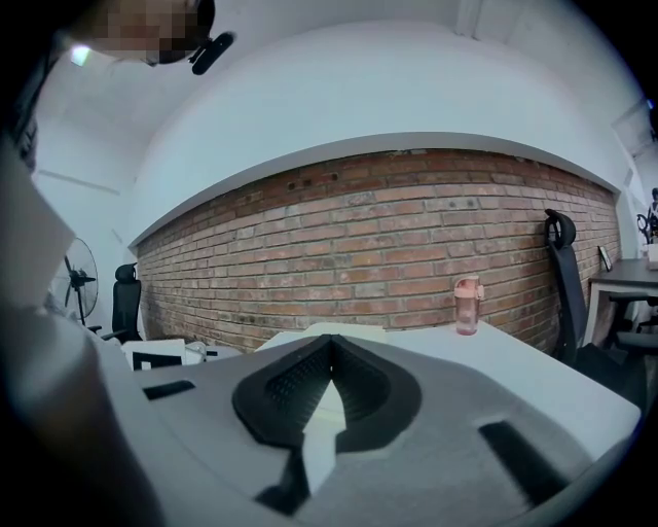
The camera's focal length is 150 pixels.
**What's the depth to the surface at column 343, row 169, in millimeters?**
587 mm

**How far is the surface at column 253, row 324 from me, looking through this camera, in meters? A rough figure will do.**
0.65 m

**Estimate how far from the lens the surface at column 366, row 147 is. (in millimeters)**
490 mm

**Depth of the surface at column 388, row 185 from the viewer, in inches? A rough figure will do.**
21 in

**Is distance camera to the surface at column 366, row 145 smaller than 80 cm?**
Yes

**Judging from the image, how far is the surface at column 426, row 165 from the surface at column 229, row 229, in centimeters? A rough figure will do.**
95 cm

